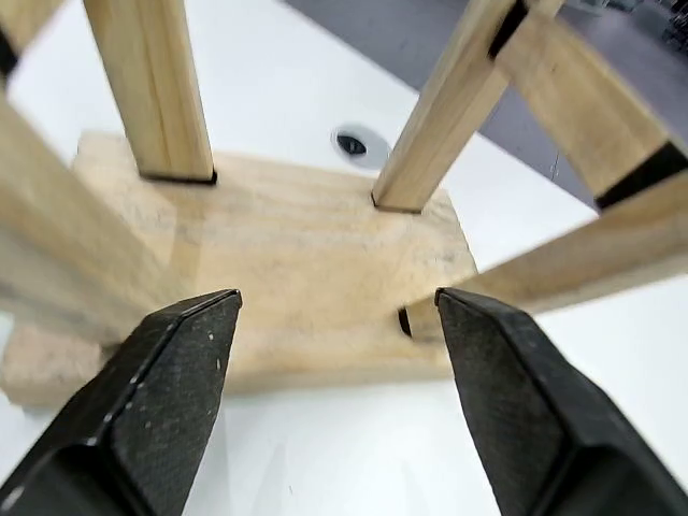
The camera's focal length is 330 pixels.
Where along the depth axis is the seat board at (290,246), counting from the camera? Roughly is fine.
188 mm

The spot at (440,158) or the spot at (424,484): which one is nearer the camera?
The spot at (424,484)

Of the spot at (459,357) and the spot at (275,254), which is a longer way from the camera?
The spot at (275,254)

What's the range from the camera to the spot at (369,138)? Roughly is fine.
309 mm

